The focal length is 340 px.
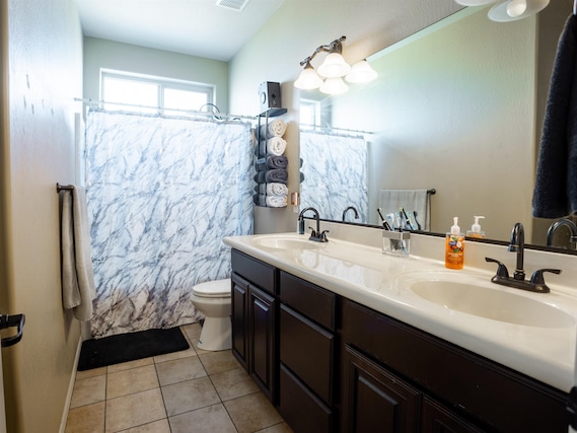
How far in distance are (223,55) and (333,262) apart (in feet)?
10.1

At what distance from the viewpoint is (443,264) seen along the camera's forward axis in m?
1.43

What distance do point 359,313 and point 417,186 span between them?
809 millimetres

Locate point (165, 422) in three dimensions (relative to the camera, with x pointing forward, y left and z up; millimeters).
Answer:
(1705, 626, -1048)

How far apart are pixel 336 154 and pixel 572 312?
153 centimetres

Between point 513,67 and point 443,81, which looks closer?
point 513,67

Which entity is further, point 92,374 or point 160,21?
point 160,21

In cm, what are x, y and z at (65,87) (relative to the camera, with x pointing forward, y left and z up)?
(194, 129, 75)

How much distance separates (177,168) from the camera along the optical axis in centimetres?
280

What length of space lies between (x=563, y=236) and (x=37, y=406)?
1.81 meters

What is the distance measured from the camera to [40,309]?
1201 millimetres

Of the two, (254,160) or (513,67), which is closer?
(513,67)

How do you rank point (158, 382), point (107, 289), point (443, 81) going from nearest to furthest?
point (443, 81) < point (158, 382) < point (107, 289)

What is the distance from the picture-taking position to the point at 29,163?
43.3 inches

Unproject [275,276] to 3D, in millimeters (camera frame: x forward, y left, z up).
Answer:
(1605, 64, -286)

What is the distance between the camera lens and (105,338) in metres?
2.63

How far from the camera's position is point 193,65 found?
146 inches

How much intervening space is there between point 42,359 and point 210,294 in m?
1.27

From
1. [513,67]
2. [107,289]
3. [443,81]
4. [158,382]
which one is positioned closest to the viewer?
[513,67]

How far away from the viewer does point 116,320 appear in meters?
2.68

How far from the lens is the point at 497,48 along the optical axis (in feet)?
4.14

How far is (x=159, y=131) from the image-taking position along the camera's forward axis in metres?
2.72

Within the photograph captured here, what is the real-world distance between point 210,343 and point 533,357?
224cm
